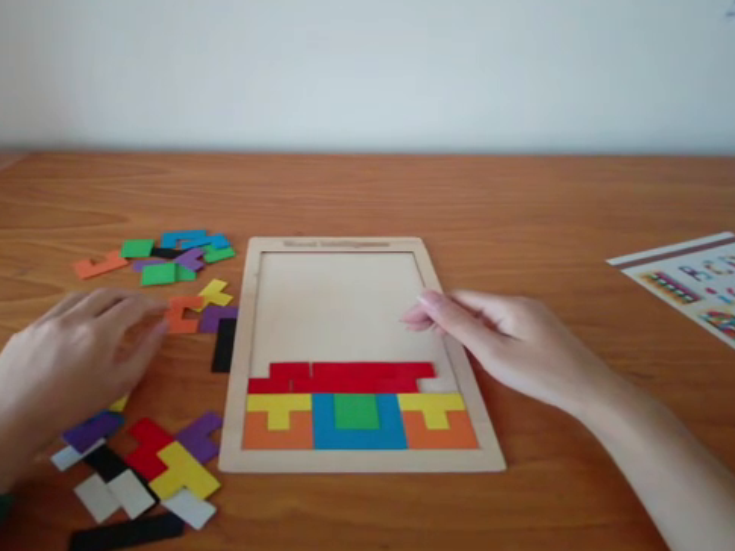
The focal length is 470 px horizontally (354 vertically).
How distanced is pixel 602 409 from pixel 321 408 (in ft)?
0.558

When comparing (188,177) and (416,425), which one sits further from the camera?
(188,177)

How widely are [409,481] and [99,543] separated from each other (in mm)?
181

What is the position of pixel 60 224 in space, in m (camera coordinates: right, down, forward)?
(-0.340, -0.073, 0.475)

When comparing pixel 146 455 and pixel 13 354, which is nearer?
pixel 13 354

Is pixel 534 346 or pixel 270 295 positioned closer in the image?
pixel 534 346

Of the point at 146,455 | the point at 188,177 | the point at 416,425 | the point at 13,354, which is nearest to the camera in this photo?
the point at 13,354

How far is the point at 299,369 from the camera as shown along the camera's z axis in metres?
0.371

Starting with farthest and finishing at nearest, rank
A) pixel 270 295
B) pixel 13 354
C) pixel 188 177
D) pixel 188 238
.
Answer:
pixel 188 177 > pixel 188 238 > pixel 270 295 > pixel 13 354

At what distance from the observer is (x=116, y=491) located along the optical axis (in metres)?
0.296

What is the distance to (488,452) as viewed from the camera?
1.133ft

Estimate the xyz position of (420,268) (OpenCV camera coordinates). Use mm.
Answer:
(48, -12, 473)

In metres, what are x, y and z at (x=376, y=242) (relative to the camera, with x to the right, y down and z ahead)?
(0.007, -0.048, 0.493)

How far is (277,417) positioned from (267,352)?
0.062 m

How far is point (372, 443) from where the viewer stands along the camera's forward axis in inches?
13.36

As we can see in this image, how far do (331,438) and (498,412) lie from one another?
0.118 metres

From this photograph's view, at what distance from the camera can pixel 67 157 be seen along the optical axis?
58.2 cm

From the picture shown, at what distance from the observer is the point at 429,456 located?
339 mm

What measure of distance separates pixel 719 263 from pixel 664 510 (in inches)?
14.17

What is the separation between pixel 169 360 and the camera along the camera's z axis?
1.209ft

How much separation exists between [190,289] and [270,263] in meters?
0.081

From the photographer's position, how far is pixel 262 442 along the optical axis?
1.076ft

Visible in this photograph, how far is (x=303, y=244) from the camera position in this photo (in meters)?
0.482
